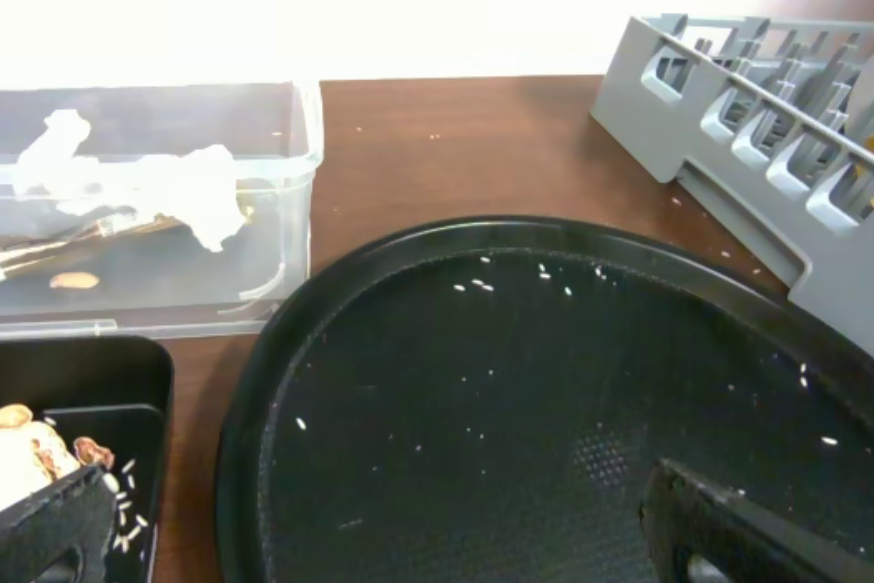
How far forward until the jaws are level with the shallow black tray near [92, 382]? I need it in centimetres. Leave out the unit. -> 14.2
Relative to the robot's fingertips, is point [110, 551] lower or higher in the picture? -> lower
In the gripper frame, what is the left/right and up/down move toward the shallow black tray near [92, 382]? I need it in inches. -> left: 5.5, down: 3.0
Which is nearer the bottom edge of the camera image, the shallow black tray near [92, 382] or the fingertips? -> the fingertips
